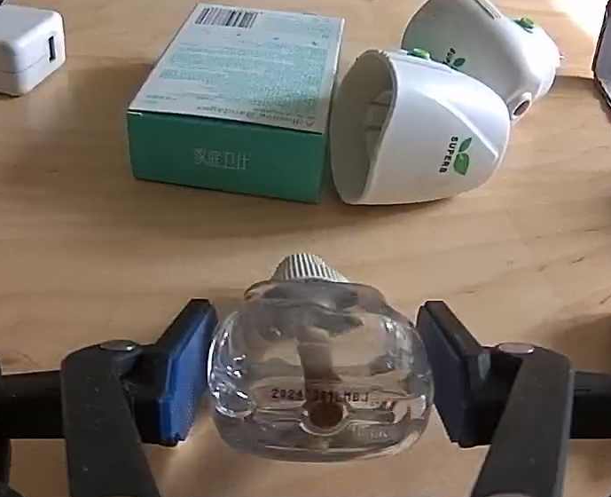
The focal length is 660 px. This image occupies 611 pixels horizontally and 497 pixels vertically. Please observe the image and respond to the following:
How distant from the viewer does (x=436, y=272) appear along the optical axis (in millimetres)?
213

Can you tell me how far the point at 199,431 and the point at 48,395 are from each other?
0.251 ft

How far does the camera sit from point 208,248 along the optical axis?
0.701ft

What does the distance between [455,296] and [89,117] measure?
16.5 cm

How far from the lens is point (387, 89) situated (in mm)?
209

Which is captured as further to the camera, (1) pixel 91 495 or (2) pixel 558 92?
(2) pixel 558 92

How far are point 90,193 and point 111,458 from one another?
0.554 ft

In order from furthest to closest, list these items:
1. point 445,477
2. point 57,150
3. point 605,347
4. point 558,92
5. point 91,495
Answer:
point 558,92, point 57,150, point 605,347, point 445,477, point 91,495

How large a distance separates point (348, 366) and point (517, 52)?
0.179m

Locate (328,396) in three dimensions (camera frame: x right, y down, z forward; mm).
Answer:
(4, 28, 122)

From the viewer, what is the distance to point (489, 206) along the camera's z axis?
0.241 meters

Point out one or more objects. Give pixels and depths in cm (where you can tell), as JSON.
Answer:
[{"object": "wooden table", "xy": [57, 234], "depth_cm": 21.2}, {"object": "clear glass bottle", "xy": [320, 381]}]

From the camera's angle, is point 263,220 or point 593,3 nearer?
point 263,220

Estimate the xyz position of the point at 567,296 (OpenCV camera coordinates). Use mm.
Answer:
(86, 18, 209)

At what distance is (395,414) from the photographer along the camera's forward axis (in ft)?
0.401

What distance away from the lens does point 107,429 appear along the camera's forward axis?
0.263 ft

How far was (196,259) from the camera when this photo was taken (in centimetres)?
21.0

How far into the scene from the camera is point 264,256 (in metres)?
0.214
